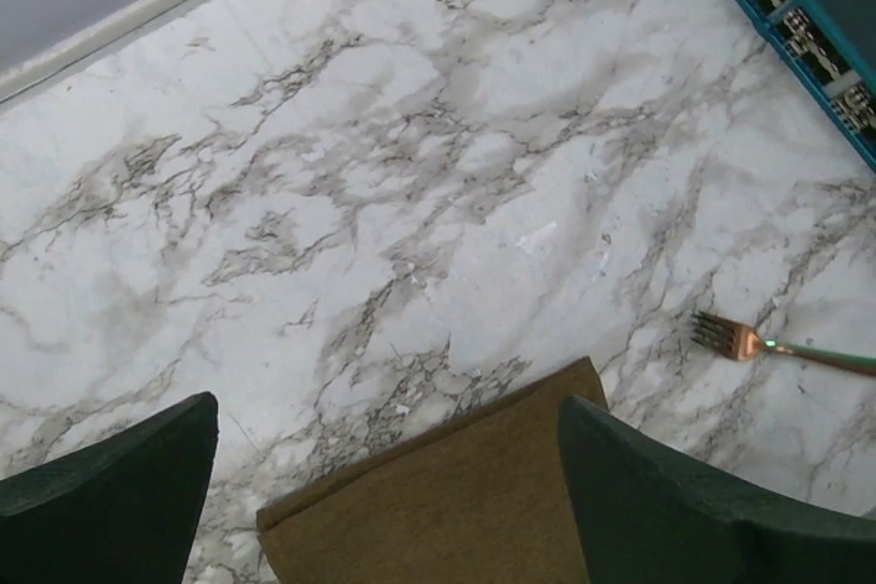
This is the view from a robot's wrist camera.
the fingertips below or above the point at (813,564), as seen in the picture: Above.
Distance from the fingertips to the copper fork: 13 in.
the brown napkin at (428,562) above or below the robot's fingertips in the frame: Below.
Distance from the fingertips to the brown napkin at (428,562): 10 in.
